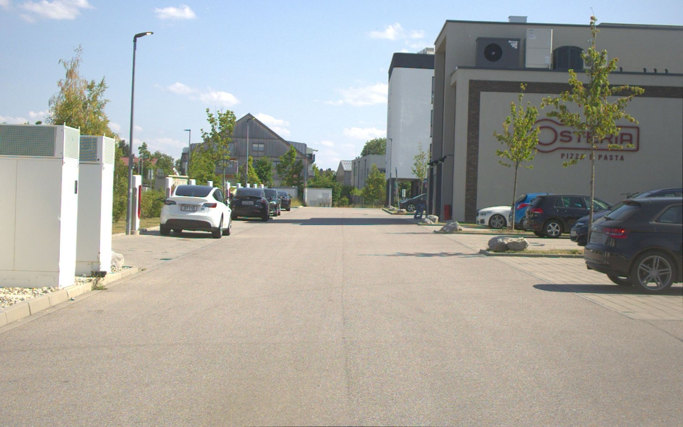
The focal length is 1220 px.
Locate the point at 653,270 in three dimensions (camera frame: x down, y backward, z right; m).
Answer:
(0.88, -17.52, 4.52)

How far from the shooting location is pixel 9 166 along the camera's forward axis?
16721 millimetres

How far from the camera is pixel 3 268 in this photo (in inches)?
658

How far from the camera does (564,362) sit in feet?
35.3

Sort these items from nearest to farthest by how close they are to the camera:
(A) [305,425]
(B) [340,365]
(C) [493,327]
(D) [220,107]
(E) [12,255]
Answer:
(A) [305,425] → (B) [340,365] → (C) [493,327] → (E) [12,255] → (D) [220,107]

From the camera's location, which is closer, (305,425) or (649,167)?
(305,425)

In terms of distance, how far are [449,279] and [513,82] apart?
35.2m

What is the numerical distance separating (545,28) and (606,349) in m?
46.0

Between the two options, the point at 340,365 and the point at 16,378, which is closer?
the point at 16,378

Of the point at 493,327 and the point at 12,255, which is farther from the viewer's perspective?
the point at 12,255

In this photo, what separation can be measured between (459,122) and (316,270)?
118ft

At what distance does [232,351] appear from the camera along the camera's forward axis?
37.1 ft

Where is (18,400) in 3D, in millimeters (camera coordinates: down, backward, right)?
(1366, -8769, -2308)

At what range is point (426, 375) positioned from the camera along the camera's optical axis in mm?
10064

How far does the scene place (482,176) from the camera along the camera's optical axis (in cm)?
5425

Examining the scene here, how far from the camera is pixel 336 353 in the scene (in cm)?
1124

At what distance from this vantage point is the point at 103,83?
7720 centimetres

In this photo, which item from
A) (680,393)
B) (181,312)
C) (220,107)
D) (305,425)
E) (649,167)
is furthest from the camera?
(220,107)

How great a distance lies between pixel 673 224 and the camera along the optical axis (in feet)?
57.8

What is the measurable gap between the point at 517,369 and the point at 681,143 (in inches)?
1814

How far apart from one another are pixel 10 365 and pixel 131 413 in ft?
8.84

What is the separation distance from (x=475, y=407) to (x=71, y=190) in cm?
950

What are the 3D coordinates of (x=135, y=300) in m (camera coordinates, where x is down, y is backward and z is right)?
(1.24, -16.62, -2.77)
